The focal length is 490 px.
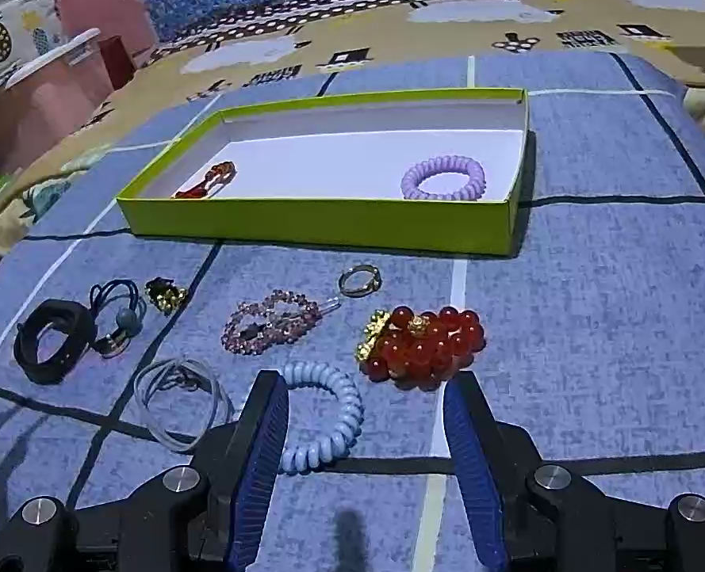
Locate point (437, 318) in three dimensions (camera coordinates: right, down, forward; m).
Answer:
(0.038, 0.014, 0.216)

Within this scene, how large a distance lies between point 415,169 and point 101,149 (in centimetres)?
65.2

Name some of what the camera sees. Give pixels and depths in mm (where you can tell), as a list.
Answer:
- red bead bracelet [422,345]
- black band [47,342]
- green tray [319,226]: 272 mm
- ring [358,279]
- pale blue coil band [329,411]
- purple coil band [445,180]

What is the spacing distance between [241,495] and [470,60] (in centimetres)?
49.2

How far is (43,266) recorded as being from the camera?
35.1 cm

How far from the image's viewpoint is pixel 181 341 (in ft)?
0.814

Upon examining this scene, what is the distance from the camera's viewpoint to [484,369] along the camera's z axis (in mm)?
196

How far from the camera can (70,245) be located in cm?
36.5

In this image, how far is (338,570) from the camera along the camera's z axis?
14.5cm

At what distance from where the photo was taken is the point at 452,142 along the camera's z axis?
0.342 meters

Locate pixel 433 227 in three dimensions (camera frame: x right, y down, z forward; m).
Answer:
(0.041, -0.029, 0.244)

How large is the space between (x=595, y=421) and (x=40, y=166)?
3.120 ft

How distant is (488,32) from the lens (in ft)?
2.546

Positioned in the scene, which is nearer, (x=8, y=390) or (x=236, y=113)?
(x=8, y=390)

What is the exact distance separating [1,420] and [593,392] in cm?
31.1

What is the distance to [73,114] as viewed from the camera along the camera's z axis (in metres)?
1.048

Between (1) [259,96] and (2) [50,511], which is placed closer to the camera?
(2) [50,511]

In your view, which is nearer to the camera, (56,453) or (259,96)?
(56,453)
